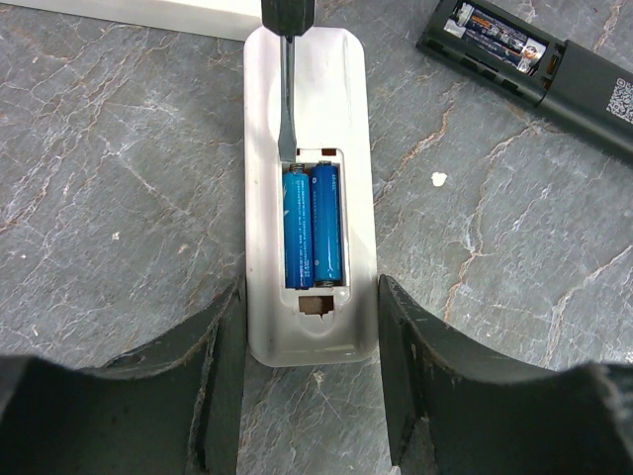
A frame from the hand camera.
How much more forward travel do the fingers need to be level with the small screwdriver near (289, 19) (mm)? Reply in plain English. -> Looking down the gripper's axis, the fingertips are behind the small screwdriver near (289, 19) by 24mm.
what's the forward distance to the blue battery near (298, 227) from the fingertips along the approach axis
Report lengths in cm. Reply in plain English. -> Measured along the approach axis, the fingertips are short of the blue battery near (298, 227) by 1.4cm.
